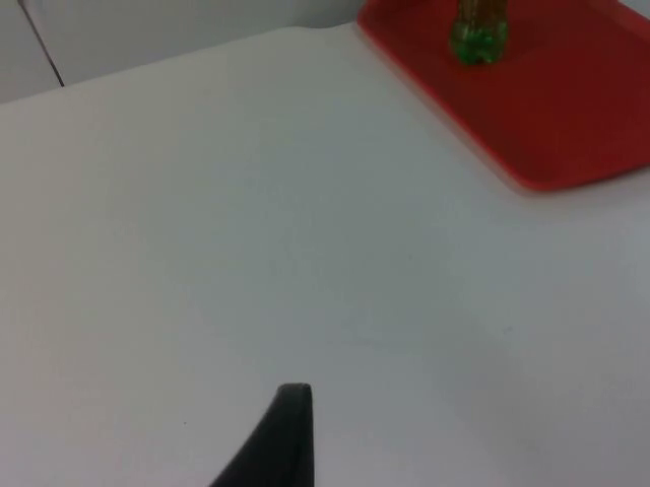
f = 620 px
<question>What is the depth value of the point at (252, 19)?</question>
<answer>~72.5 centimetres</answer>
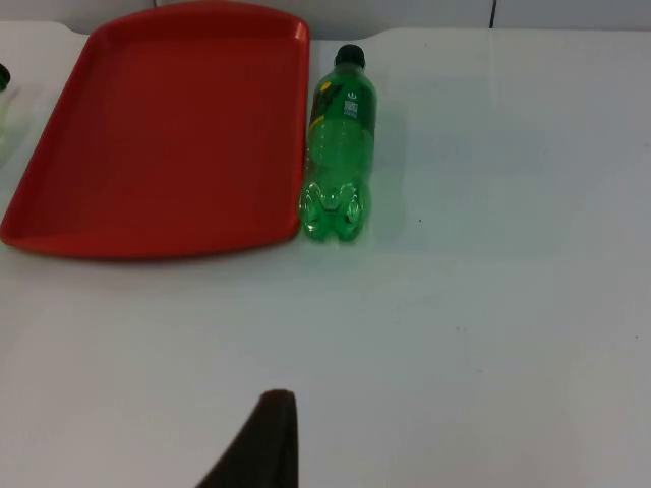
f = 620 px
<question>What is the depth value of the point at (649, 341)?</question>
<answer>~44.0 centimetres</answer>
